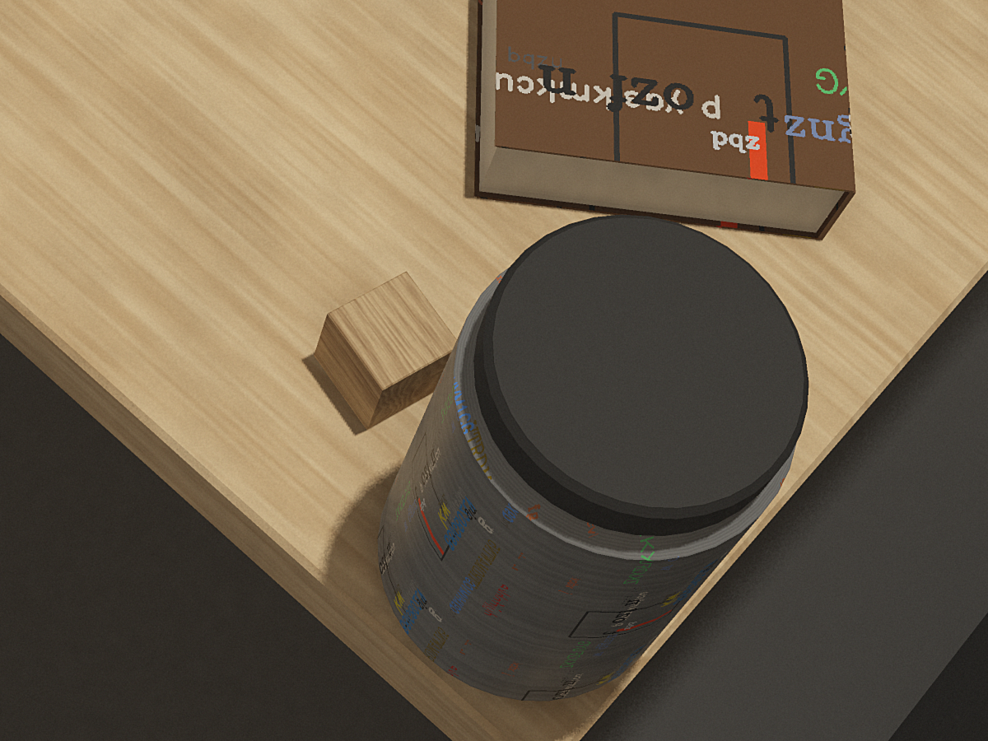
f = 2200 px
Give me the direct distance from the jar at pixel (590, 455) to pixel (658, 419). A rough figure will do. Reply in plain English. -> Close to 20 millimetres.
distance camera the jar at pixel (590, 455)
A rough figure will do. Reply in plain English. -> Close to 519 millimetres.
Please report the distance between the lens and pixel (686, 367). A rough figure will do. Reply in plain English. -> That's 535 millimetres.
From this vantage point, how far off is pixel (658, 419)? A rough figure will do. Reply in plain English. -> Estimated at 527 millimetres.
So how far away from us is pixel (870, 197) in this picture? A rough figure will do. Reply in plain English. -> Pixel (870, 197) sits about 742 millimetres away.
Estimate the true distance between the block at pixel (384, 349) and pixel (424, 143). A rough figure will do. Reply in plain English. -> Around 97 millimetres.
